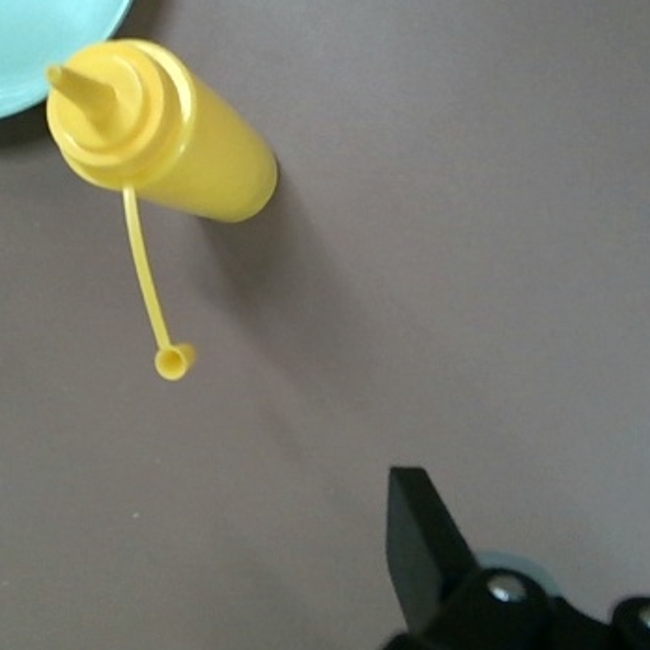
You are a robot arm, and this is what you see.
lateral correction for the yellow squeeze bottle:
Left.
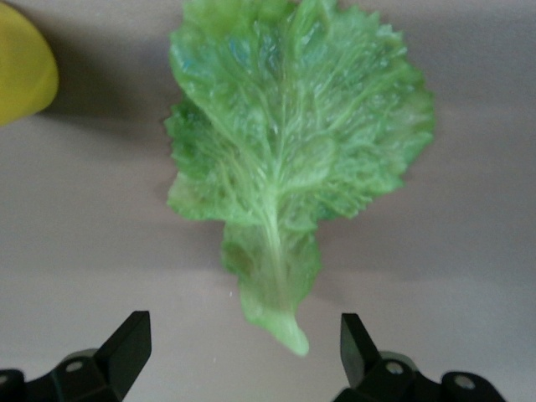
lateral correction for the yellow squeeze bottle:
Left.
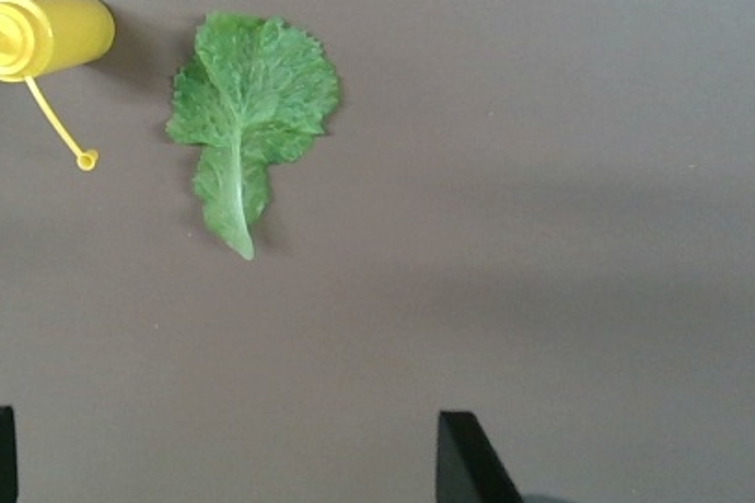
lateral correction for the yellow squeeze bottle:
Left.
